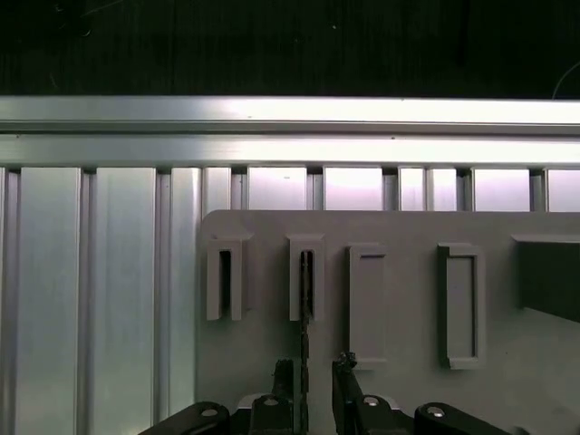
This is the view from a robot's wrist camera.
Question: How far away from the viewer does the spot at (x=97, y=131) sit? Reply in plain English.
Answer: The spot at (x=97, y=131) is at a depth of 0.189 m.

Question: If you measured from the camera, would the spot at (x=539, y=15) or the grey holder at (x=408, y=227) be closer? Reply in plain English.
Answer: Between the spot at (x=539, y=15) and the grey holder at (x=408, y=227), the one that comes first in depth is the grey holder at (x=408, y=227).

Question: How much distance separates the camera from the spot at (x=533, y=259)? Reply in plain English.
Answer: The depth of the spot at (x=533, y=259) is 0.172 m.

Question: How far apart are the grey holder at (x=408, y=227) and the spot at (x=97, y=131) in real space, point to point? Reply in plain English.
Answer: The spot at (x=97, y=131) lies at a distance from the grey holder at (x=408, y=227) of about 0.170 m.

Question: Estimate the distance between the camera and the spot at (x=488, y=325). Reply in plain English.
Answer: The photo places the spot at (x=488, y=325) at a depth of 0.181 m.

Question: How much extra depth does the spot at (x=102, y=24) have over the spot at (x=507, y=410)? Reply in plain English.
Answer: Along the depth axis, the spot at (x=102, y=24) lies beyond the spot at (x=507, y=410) by 0.814 m.

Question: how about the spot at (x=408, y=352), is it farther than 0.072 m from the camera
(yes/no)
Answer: Yes.

